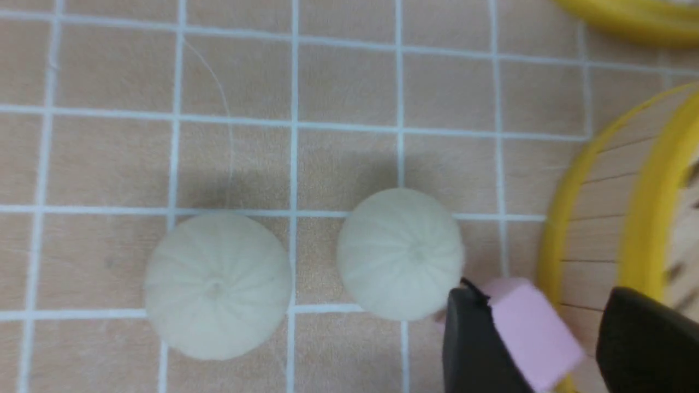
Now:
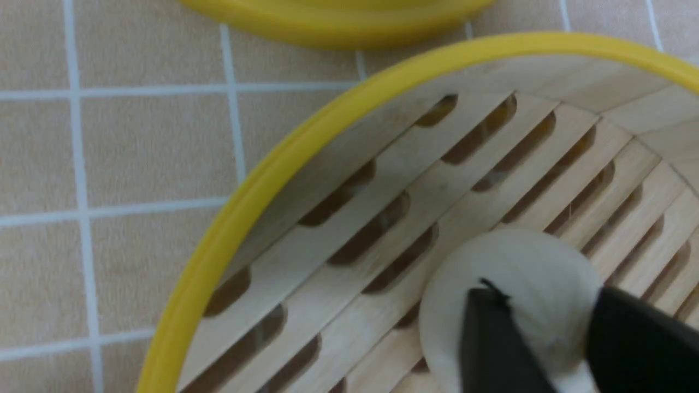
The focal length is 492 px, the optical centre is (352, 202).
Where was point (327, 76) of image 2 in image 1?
[644, 62]
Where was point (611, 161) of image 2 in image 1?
out of view
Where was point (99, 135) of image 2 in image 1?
[508, 85]
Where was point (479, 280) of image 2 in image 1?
out of view
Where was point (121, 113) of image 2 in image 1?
[520, 72]
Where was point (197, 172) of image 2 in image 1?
[562, 118]
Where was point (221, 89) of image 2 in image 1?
[578, 64]
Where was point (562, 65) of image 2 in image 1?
out of view
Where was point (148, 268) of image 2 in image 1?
[532, 176]
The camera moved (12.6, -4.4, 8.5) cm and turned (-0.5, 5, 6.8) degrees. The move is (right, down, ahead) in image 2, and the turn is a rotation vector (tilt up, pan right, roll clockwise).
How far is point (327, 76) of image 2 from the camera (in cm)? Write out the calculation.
Same point in image 1: (644, 62)
Lens distortion: small
With the camera's turn undone = (644, 62) rotated by (0.5, -5, -6.8) degrees = (572, 34)
Shift in x = 572 - 327 = 245 px
Pixels from centre = 572 - 352 = 220 px
Depth = (focal length × move right - pixels from centre × move ahead) / shift = (492 × 12.6 - 220 × 8.5) / 245 = (6199.2 - 1870) / 245 = 4329.2 / 245 = 17.7 cm
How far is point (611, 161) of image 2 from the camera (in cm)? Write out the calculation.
Same point in image 1: out of view, so can't triangulate
Depth ≈ 17.8 cm
